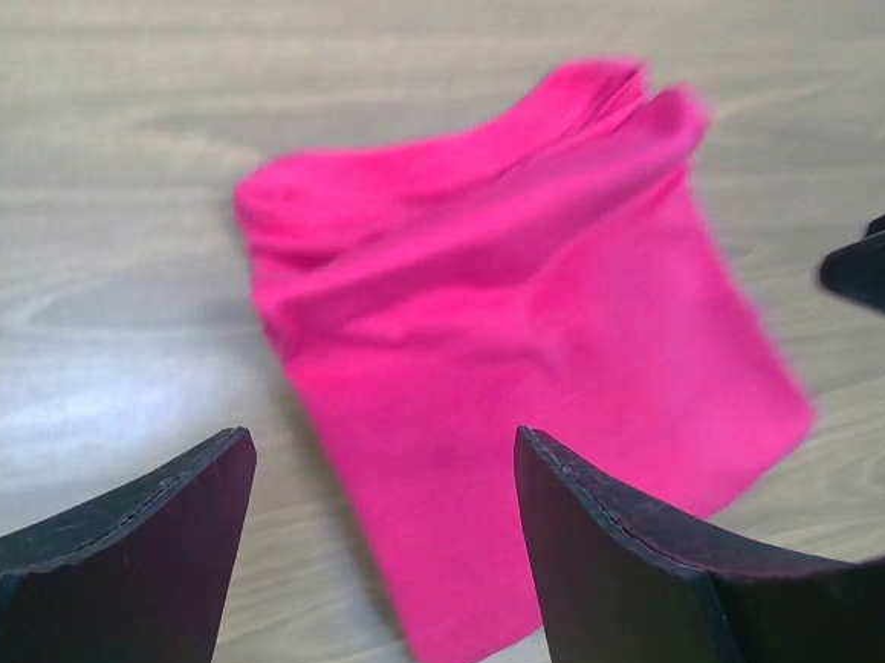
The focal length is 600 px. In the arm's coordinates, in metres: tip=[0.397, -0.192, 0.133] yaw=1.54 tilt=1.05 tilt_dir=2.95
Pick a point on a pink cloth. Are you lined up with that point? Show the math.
Pink cloth: at (460, 289)
Spot straight below the gripper: (325, 448)
Error right in the image ≈ 0.055 m
Error up in the image ≈ 0.067 m
Image right, in the arm's axes = (cos(yaw), sin(yaw)) = (cos(1.54), sin(1.54)) = (0.031, 1.000)
Image up, in the arm's axes = (-sin(yaw), cos(yaw)) = (-1.000, 0.031)
Move = error right · image right + error up · image up = 0.055 · (0.031, 1.000) + 0.067 · (-1.000, 0.031) = (-0.065, 0.057) m
New position = tip + move = (0.397, -0.192) + (-0.065, 0.057) = (0.332, -0.135) m
Distance to move = √((-0.065)² + 0.057²) = 0.086 m
Lined up (within 0.02 m)? 0.086 ≥ 0.02, so no
